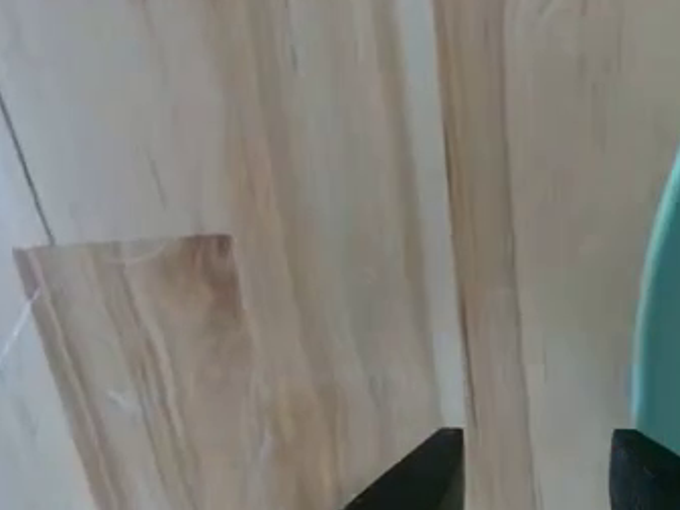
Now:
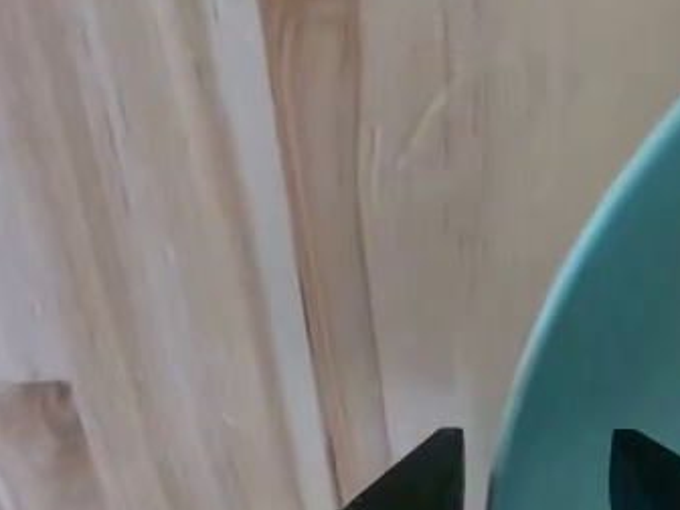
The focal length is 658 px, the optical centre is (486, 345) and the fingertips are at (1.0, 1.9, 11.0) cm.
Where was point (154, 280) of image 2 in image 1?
[313, 133]
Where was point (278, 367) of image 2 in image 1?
[419, 220]
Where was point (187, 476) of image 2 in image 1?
[328, 329]
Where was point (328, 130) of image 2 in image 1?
out of view
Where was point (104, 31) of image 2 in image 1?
out of view
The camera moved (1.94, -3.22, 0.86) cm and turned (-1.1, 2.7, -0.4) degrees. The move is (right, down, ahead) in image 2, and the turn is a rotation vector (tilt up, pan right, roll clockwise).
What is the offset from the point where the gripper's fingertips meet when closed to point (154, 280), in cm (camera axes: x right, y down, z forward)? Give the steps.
In image 1: (313, 133)
Lens distortion: small
With the camera's turn undone = (313, 133) rotated by (1.1, -2.7, 0.4) degrees = (280, 115)
Disparity in y = 115 − 280 = -165 px
Pixels from centre = 115 − 345 = -230 px
Depth = (focal length × move down − pixels from centre × move ahead) / disparity = (658 × (-3.22) − (-230) × 0.86) / (-165) = (-2118.76 − (-197.8)) / (-165) = -1920.96 / (-165) = 11.6 cm
Right of the camera = (x − centre x) × depth / focal length = (154 − 486) × 11.6 / 658 = -5.9 cm
Down from the camera = (y − centre y) × depth / focal length = (280 − 345) × 11.6 / 658 = -1.1 cm
From the fingertips = (right, down, depth) − fingertips = (-5.9, -1.1, 11.6) − (1.0, 1.9, 11.0) = (-6.9, -3.0, 0.6) cm
Between the fingers? no
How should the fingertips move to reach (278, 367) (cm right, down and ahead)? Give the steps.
In image 1: (419, 220)
Lens distortion: small
With the camera's turn undone = (419, 220) rotated by (1.1, -2.7, 0.4) degrees = (388, 205)
Disparity in y = 205 − 367 = -162 px
Pixels from centre = 205 − 345 = -140 px
Depth = (focal length × move down − pixels from centre × move ahead) / disparity = (658 × (-3.22) − (-140) × 0.86) / (-162) = (-2118.76 − (-120.4)) / (-162) = -1998.36 / (-162) = 12.3 cm
Right of the camera = (x − centre x) × depth / focal length = (278 − 486) × 12.3 / 658 = -3.9 cm
Down from the camera = (y − centre y) × depth / focal length = (367 − 345) × 12.3 / 658 = 0.4 cm
From the fingertips = (right, down, depth) − fingertips = (-3.9, 0.4, 12.3) − (1.0, 1.9, 11.0) = (-4.9, -1.5, 1.3) cm
Between the fingers? no
